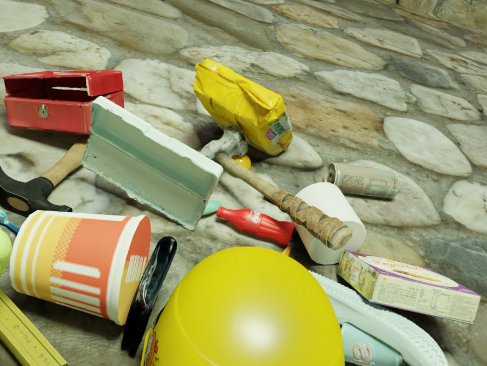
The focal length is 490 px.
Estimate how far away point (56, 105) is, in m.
0.772
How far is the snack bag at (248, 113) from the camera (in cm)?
89.0
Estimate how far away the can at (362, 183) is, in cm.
92.8
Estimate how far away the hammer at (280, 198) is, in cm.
75.1
